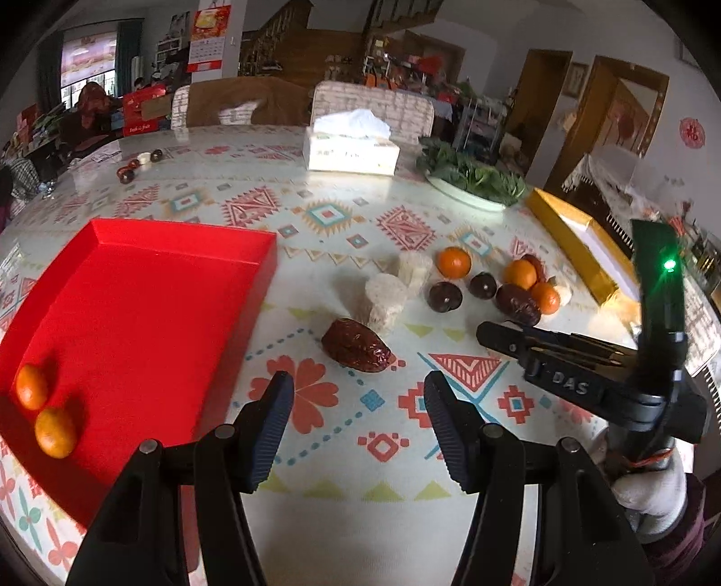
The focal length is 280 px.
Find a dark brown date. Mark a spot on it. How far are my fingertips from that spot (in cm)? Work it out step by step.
Where the fingertips would meet: at (359, 376), depth: about 13.1 cm
Dark brown date: at (349, 342), depth: about 16.5 cm
Ahead = object depth - fingertip depth = 16.5 - 13.1 = 3.4 cm
Right of the fingertips: about -0.6 cm
Down from the fingertips: about -1.1 cm
Distance = sqrt(ahead^2 + right^2 + down^2) = sqrt(3.4^2 + (-0.6)^2 + (-1.1)^2) = 3.6 cm
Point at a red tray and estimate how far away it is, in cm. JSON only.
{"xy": [136, 324], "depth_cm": 15.9}
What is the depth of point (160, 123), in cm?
160.7
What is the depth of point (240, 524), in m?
0.042
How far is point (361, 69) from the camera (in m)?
1.969
